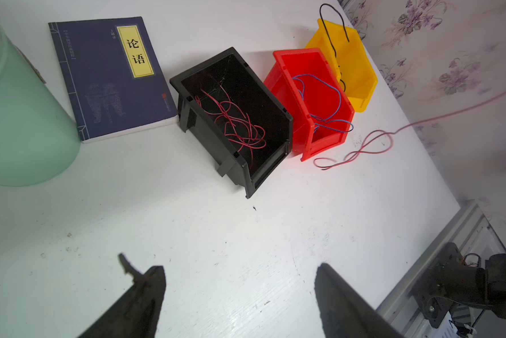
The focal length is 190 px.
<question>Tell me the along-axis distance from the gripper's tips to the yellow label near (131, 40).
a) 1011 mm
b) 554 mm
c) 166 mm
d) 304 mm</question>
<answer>d</answer>
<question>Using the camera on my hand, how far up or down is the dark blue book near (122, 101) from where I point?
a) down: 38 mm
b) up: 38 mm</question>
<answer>b</answer>
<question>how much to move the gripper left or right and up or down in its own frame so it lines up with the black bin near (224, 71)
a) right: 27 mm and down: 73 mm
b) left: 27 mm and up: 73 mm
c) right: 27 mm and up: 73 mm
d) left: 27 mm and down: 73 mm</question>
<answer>b</answer>
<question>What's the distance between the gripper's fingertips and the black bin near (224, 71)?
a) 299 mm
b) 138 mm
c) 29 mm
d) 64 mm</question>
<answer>a</answer>
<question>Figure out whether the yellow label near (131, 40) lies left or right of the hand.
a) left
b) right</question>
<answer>a</answer>
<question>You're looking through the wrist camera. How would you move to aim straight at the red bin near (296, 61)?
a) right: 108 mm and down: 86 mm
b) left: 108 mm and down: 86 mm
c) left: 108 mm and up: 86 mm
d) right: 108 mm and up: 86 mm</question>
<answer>d</answer>
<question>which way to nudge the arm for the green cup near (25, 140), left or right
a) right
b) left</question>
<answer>b</answer>
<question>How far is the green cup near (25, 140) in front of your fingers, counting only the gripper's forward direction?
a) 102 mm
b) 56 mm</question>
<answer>a</answer>
